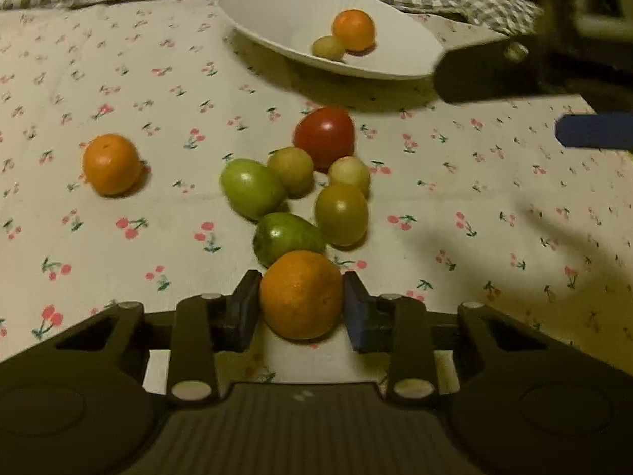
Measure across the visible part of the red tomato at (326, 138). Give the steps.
True size ≈ 3.3 cm
Opposite edges: (310, 112), (339, 159)
Size in the image = √((339 - 310)² + (159 - 112)²) = 55 px
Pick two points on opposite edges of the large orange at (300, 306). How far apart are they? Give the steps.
True size ≈ 3.6 cm
Opposite edges: (299, 341), (303, 250)
Size in the image = √((303 - 299)² + (341 - 250)²) = 91 px
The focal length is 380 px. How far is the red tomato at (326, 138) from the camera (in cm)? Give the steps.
Distance from the camera = focal length × true size / size in the image = 380 × 3.3 / 55 = 22.8 cm
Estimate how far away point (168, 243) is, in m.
0.18
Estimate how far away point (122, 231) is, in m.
0.18
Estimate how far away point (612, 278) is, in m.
0.21
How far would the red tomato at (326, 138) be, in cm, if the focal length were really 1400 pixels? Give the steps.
Distance from the camera = focal length × true size / size in the image = 1400 × 3.3 / 55 = 84.0 cm
